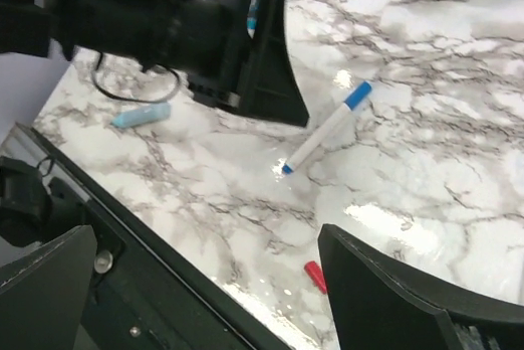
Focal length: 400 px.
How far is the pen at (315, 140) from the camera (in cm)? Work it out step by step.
Physical size ≈ 12.4 cm
Edge pixels: (284, 173), (369, 85)
Size in pixels = √((369 - 284)² + (173 - 85)²) = 122 px
Distance = focal length · physical size / size in pixels = 400 · 12.4 / 122 = 40.7 cm
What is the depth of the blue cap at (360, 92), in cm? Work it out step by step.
Physical size ≈ 3.1 cm
Edge pixels: (347, 106), (369, 84)
Size in pixels = √((369 - 347)² + (106 - 84)²) = 31 px
Distance = focal length · physical size / size in pixels = 400 · 3.1 / 31 = 40.0 cm
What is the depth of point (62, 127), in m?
0.65
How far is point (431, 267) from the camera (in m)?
0.33
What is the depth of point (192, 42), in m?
0.28
